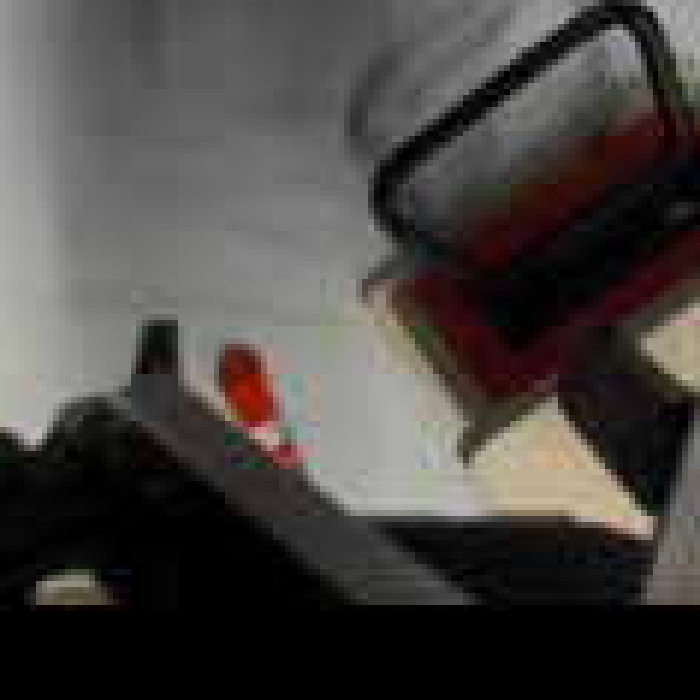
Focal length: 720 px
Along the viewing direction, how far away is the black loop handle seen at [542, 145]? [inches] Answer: ~11.0 in
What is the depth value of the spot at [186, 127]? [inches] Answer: ~9.4 in
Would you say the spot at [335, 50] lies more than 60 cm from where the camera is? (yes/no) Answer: No
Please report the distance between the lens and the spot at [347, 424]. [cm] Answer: ~31.5 cm
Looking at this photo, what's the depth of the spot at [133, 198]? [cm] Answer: ~24.6 cm
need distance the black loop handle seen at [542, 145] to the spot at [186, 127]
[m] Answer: ~0.135 m
